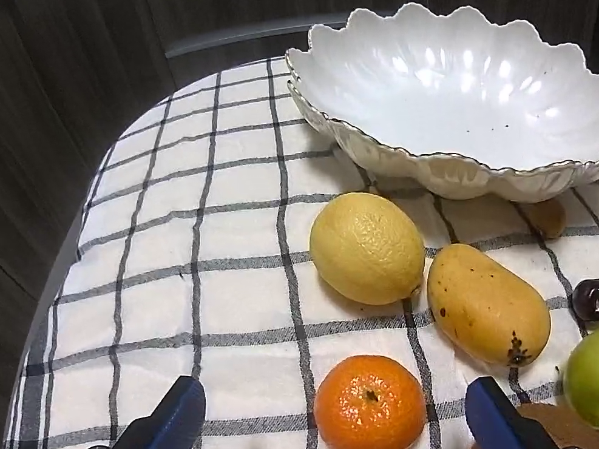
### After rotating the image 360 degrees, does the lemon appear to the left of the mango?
yes

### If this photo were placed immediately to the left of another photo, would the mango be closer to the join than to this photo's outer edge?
yes

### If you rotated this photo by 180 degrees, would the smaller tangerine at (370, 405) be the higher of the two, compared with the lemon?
yes

